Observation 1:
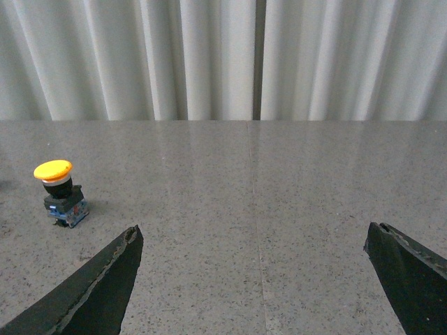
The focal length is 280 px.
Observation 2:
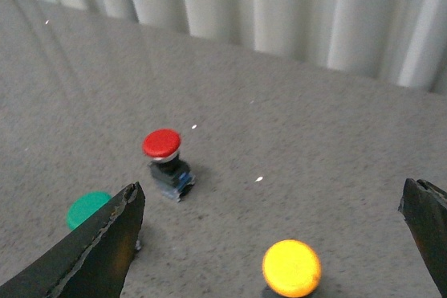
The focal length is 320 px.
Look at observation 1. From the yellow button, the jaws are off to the right as seen in the photo.
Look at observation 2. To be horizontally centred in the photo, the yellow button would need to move left.
